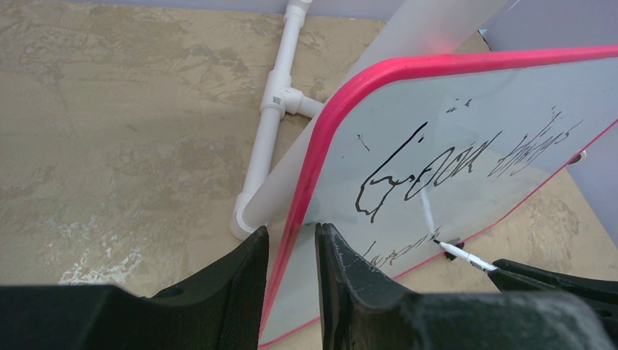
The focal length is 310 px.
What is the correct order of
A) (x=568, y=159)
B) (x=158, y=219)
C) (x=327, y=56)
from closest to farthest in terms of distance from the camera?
(x=158, y=219) → (x=568, y=159) → (x=327, y=56)

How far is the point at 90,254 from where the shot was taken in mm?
289

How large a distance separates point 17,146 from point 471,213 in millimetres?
453

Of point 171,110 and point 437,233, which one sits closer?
point 437,233

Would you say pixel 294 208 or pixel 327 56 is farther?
pixel 327 56

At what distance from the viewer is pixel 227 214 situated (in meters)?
0.356

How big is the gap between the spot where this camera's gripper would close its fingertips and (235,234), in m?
0.214

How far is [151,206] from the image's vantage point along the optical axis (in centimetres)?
32.7

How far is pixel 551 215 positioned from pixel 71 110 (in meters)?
0.788

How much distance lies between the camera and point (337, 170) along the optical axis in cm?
12.3

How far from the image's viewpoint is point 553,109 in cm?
19.6

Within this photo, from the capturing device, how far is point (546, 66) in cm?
14.3

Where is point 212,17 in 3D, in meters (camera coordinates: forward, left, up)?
(0.466, 0.152, 0.241)

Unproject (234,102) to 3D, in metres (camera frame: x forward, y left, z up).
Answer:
(0.420, 0.107, 0.101)

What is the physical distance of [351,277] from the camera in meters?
0.085

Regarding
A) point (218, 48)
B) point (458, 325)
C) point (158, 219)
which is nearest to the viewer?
point (458, 325)

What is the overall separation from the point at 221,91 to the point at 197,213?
0.173 metres

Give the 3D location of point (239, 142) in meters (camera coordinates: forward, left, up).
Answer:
(0.399, 0.095, 0.045)

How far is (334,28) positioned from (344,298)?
22.92 inches

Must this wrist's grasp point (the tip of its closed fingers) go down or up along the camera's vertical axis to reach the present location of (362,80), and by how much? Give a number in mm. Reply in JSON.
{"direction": "up", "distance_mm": 54}

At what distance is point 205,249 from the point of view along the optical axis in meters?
0.332

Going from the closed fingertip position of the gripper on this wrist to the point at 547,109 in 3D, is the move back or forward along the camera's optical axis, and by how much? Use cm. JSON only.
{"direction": "forward", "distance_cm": 4.2}

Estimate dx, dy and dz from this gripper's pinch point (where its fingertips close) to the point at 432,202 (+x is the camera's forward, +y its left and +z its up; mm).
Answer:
(71, -91, 7)

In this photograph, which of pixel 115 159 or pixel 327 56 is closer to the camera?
pixel 115 159

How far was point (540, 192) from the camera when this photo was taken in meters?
0.622

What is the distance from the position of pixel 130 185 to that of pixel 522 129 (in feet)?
1.159

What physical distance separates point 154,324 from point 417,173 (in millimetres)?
146
